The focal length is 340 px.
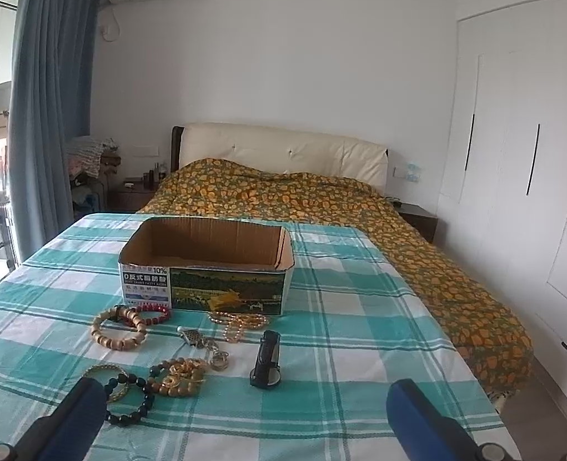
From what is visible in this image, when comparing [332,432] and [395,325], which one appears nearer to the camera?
[332,432]

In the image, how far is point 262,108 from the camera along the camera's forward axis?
265.0 cm

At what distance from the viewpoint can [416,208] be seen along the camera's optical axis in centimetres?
292.4

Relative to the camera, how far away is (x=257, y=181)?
244.9 centimetres

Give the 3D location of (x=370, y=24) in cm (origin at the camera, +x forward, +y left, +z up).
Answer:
(249.6, -78.7, 178.8)

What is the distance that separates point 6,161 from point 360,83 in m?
2.647

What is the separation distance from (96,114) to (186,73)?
0.856m

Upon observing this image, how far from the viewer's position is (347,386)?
41.5 centimetres

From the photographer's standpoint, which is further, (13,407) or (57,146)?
(57,146)

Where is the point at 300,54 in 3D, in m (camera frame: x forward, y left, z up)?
(2.540, -0.169, 1.446)

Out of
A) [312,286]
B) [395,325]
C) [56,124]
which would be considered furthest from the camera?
[56,124]

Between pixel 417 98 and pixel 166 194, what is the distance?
2257 millimetres

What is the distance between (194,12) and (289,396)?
289.6 cm

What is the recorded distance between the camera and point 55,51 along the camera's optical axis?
5.193 ft

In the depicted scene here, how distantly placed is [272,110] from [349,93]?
655mm

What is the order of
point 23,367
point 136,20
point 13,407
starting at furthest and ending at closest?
point 136,20 > point 23,367 > point 13,407

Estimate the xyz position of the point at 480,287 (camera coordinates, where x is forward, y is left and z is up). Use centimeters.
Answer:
(144.3, -96.0, -23.8)

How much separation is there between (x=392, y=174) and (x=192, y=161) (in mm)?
1700

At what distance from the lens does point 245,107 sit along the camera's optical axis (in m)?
2.632

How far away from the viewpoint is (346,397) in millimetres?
394

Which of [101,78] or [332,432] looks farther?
[101,78]

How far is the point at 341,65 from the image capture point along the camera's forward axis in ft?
8.499

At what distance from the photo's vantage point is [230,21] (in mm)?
2396
